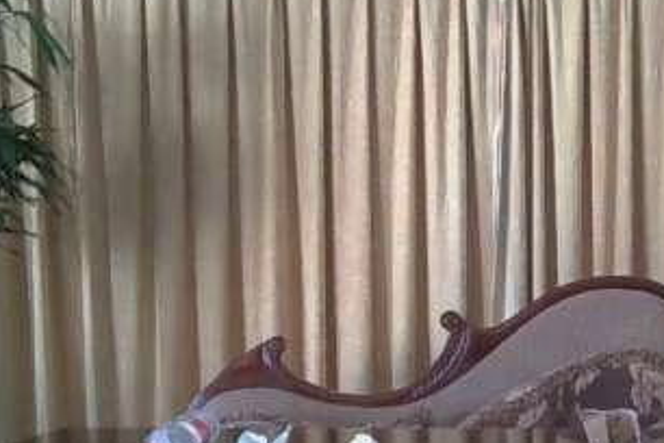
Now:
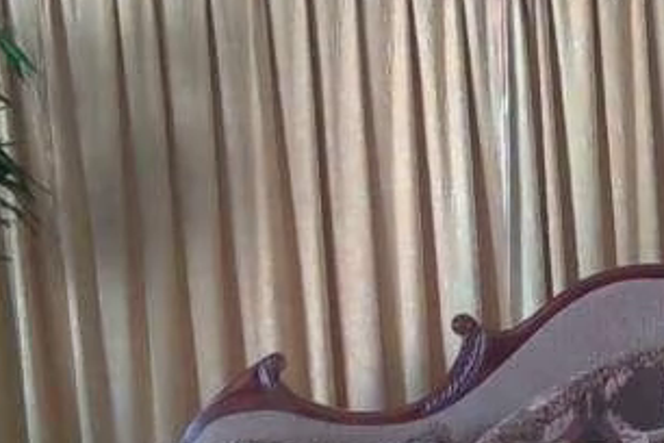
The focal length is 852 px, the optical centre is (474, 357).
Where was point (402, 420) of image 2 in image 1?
[390, 403]
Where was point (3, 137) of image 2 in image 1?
[35, 123]
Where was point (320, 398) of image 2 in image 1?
[313, 380]
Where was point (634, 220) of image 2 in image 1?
[611, 235]
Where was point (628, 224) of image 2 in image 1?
[605, 239]
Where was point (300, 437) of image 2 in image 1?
[298, 413]
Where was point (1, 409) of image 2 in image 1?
[11, 374]
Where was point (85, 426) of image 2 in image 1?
[90, 395]
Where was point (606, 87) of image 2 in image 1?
[593, 112]
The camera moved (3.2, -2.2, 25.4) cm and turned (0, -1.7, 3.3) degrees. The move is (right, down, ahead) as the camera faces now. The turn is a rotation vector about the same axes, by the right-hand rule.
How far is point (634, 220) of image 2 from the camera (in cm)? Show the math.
In image 1: (611, 235)
Lens distortion: small
Corrected for the turn = (611, 235) rotated by (0, 1.7, -3.3) degrees = (630, 226)
Disparity in y = 226 - 220 = 6 px, too small to triangulate
Depth by eye ≈ 295.1 cm
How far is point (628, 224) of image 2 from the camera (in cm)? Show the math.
In image 1: (605, 239)
Lens distortion: small
Corrected for the turn = (605, 239) rotated by (0, 1.7, -3.3) degrees = (624, 230)
Disparity in y = 230 - 224 = 6 px, too small to triangulate
Depth by eye ≈ 295.4 cm
